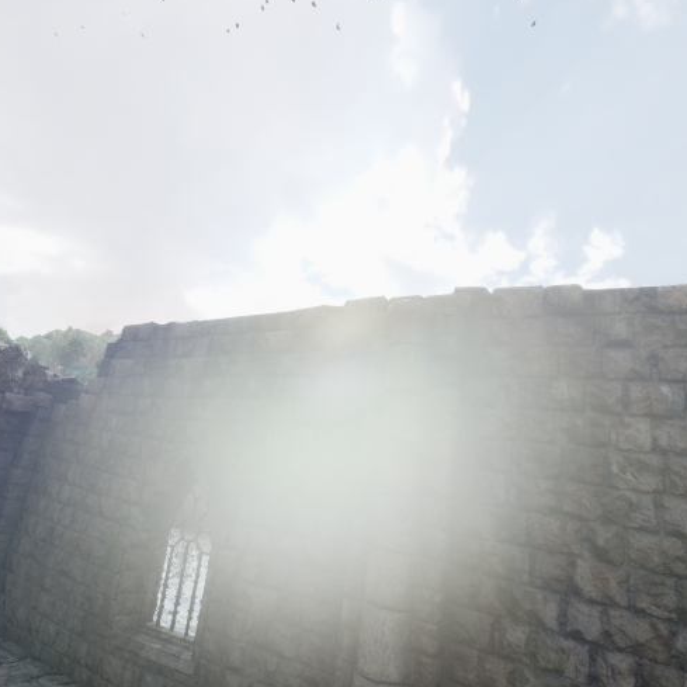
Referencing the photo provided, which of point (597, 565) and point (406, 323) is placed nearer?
point (597, 565)

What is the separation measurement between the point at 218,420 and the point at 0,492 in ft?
20.9

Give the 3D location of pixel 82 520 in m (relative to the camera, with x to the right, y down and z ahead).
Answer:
(-5.39, 3.68, 9.21)

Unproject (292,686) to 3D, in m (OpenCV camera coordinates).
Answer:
(-0.71, 4.83, 6.21)

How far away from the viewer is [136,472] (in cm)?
883

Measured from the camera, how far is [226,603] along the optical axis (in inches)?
278

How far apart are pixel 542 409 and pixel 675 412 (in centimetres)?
137

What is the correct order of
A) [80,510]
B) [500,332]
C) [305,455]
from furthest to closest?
[80,510] > [305,455] > [500,332]

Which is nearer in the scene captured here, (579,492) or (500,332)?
(579,492)

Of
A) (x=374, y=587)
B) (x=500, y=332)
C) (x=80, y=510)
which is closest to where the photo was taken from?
(x=374, y=587)

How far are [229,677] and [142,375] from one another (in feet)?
19.1

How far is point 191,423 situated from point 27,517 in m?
5.20

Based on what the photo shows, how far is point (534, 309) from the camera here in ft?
19.6

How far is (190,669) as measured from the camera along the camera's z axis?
276 inches

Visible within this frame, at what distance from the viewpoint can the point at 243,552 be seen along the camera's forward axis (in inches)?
282

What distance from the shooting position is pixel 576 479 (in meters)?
5.31

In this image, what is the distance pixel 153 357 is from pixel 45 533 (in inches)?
177

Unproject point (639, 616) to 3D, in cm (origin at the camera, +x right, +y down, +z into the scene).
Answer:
(311, 287, 466)

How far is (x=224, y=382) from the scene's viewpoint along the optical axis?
836 cm

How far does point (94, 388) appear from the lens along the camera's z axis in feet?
33.7

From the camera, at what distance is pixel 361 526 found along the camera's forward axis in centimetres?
604

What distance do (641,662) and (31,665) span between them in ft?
33.2
